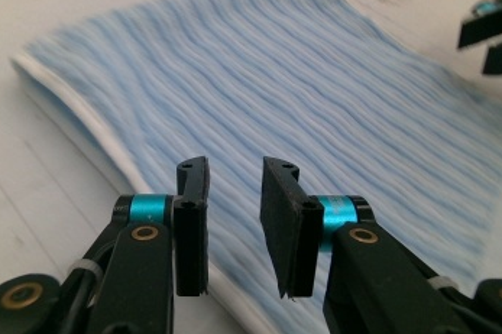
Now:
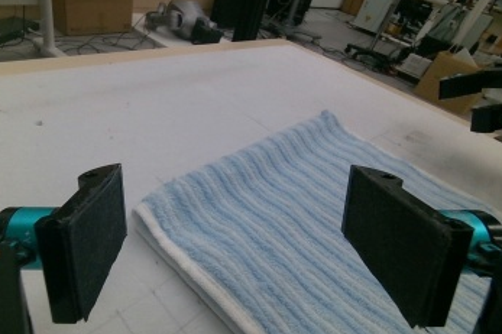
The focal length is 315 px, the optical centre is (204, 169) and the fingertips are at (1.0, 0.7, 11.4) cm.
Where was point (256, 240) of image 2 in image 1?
[151, 94]
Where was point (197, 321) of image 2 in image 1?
[71, 169]
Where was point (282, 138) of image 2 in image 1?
out of view
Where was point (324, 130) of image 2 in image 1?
out of view
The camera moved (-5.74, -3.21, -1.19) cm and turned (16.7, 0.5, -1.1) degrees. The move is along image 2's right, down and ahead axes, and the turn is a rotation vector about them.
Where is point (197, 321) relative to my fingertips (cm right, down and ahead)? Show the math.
Match in image 1: (71, 169)
Lens distortion: small
Without the rotation = (71, 169) rotated by (-16.7, -0.5, 1.1) degrees = (61, 261)
Disparity in x = 61 − 197 = -136 px
Pixels from centre = 61 − 204 = -143 px
Depth = (focal length × move right − pixels from centre × move ahead) ÷ disparity = (315 × (-5.74) − (-143) × (-1.19)) ÷ (-136) = (-1808.1 − 170.17) ÷ (-136) = -1978.27 ÷ (-136) = 14.5 cm
Right of the camera = (x − centre x) × depth ÷ focal length = (197 − 204) × 14.5 ÷ 315 = -0.3 cm
Down from the camera = (y − centre y) × depth ÷ focal length = (321 − 169) × 14.5 ÷ 315 = 7.0 cm
Offset = (right, down, depth) − fingertips = (-0.3, 7.0, 14.5) − (1.0, 0.7, 11.4) = (-1.3, 6.3, 3.1) cm
Would closing now pinch that exact spot? no
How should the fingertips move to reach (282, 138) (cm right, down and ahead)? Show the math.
Match in image 1: out of view, so can't triangulate
Estimated depth ≈ 29.5 cm
Right of the camera = (x − centre x) × depth ÷ focal length = (282 − 204) × 29.5 ÷ 315 = 7.3 cm
Down from the camera = (y − centre y) × depth ÷ focal length = (138 − 169) × 29.5 ÷ 315 = -2.9 cm
Offset = (right, down, depth) − fingertips = (7.3, -2.9, 29.5) − (1.0, 0.7, 11.4) = (6.3, -3.6, 18.1) cm
Would closing now pinch that exact spot? no
